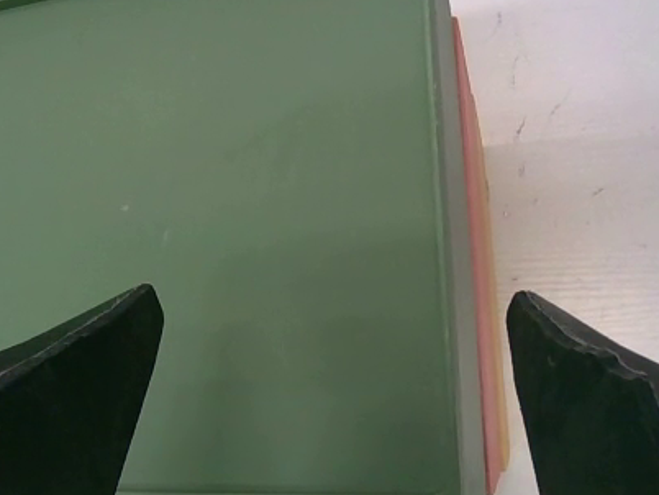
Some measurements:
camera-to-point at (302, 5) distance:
19.3 cm.
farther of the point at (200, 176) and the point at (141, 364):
The point at (200, 176).
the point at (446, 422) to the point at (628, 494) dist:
6.8 cm.
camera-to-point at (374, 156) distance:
17.3 cm.
